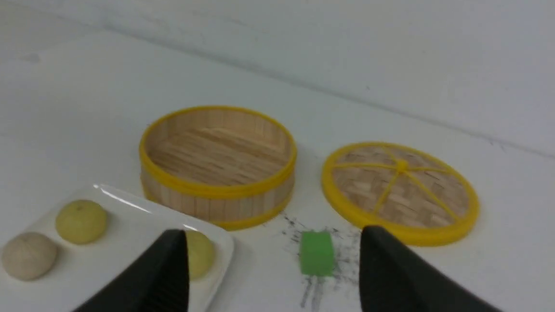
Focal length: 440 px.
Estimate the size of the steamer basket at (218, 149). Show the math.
Physical size ~ 20.2 cm
Edge pixels: (141, 159), (293, 174)
Size in the image = sqrt((293 - 141)**2 + (174 - 159)**2) = 153 px
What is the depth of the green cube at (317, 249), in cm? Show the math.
Physical size ~ 4.9 cm
Edge pixels: (317, 232), (317, 276)
Size in the image = 276 - 232 = 44 px
Depth = focal length * physical size / size in the image = 440 * 4.9 / 44 = 49.0 cm
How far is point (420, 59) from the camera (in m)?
0.808
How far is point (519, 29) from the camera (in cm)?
70.7
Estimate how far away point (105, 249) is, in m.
0.516
